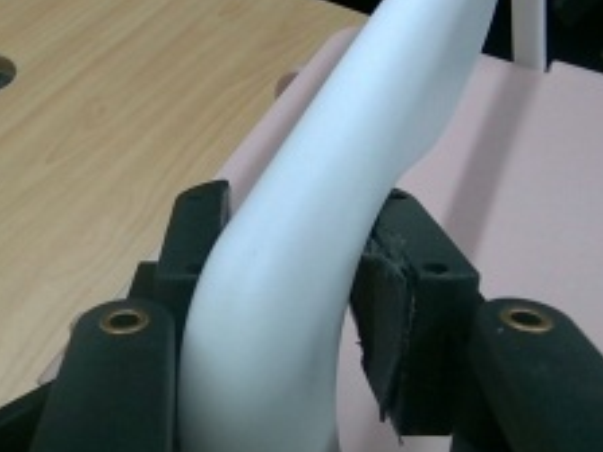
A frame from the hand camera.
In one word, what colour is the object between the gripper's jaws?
White
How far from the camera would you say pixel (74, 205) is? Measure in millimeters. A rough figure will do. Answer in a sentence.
I'd say 351 mm.
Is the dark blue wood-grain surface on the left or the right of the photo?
Left, but it's light brown
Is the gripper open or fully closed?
Partly open, jaws apart
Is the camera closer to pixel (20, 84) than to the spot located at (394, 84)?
No.
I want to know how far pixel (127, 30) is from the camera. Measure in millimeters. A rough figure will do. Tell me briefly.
Looks like 477 mm.
